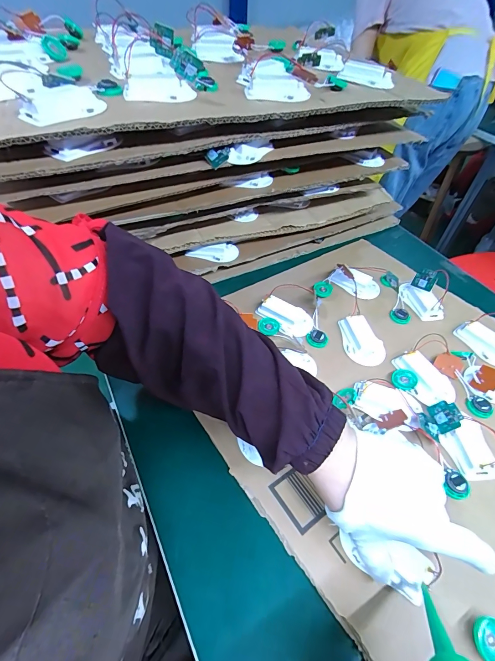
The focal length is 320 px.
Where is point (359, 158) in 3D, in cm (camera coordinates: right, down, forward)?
(17.5, -26.7, 50.7)

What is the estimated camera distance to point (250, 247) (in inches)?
20.76

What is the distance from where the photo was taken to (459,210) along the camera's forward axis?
1.358m

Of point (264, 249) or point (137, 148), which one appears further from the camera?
point (264, 249)

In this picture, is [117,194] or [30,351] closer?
[30,351]

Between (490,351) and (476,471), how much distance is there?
0.575 feet

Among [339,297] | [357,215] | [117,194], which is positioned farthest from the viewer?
[357,215]

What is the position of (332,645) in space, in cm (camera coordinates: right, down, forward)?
(6.5, 24.2, 23.3)

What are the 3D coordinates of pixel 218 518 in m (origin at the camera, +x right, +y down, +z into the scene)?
(-0.027, 0.174, 0.289)

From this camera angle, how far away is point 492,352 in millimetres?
408

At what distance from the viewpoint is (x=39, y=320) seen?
206 mm

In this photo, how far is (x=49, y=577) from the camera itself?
14.8 cm

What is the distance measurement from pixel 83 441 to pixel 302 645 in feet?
0.745

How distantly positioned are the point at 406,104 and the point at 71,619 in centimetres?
59.2

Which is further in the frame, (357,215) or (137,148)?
(357,215)

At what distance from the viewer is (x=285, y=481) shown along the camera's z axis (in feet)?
1.002

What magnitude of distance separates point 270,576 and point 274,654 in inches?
1.90

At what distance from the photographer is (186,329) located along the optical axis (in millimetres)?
237

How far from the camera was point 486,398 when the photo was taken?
14.43 inches

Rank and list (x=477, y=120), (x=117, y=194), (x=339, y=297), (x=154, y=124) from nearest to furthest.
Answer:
(x=154, y=124)
(x=117, y=194)
(x=339, y=297)
(x=477, y=120)

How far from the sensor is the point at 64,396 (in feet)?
0.674

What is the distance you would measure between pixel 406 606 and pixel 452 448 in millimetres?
155

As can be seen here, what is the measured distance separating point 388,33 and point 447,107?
310 mm
